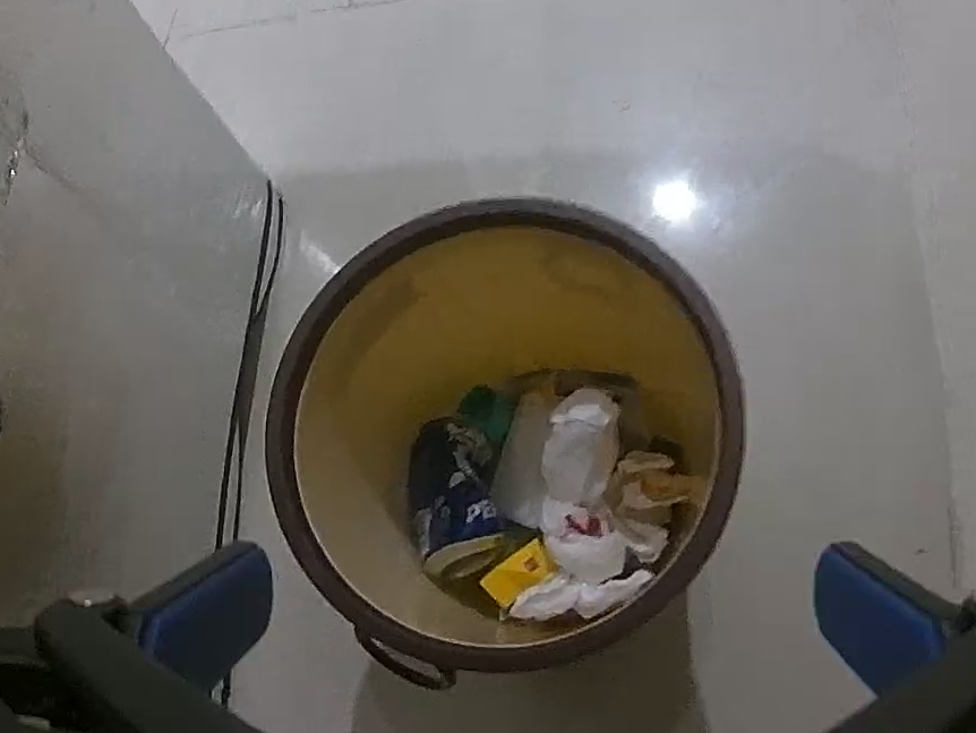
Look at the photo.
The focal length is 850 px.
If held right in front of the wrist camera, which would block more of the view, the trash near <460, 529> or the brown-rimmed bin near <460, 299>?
the brown-rimmed bin
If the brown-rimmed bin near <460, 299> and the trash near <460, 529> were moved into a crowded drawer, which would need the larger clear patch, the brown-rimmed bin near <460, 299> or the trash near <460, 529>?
the brown-rimmed bin
